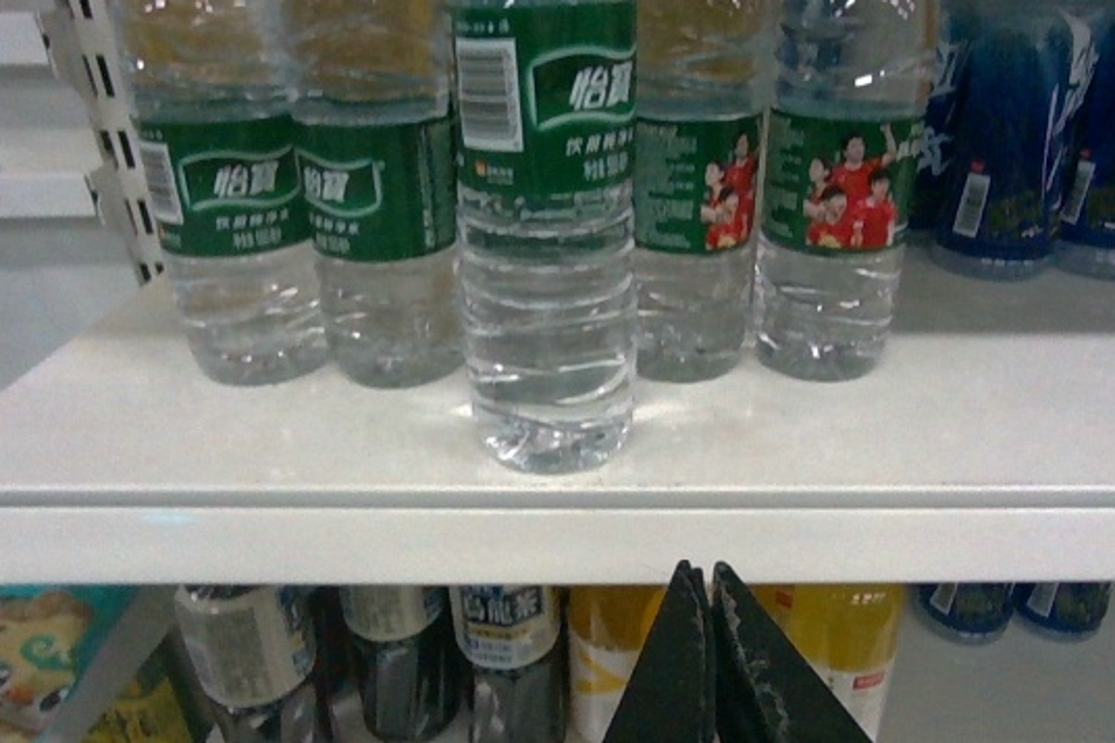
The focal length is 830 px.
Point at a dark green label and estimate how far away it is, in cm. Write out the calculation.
Pixel: (377, 180)
Edges: (374, 124), (383, 261)
Span in pixels = √((383 − 374)² + (261 − 124)²) = 137 px
Real span ≈ 5.3 cm
Distance from the camera = focal length × real span ÷ span in pixels = 830 × 5.3 ÷ 137 = 32.1 cm
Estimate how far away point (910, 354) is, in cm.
40.5
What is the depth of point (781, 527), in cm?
30.0
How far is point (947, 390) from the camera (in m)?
0.37
